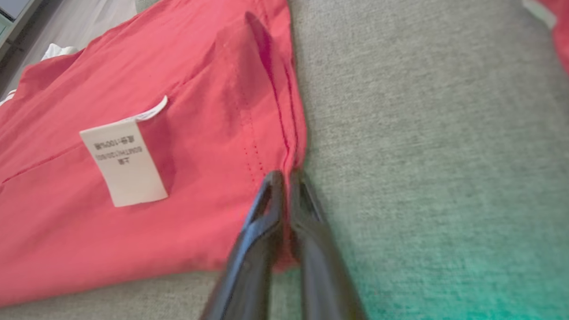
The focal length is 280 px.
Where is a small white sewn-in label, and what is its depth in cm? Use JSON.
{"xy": [113, 141], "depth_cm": 10.9}
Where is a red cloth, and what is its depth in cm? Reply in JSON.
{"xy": [34, 241], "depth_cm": 14.1}
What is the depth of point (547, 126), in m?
0.077
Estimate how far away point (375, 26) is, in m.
0.119
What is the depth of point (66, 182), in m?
0.154
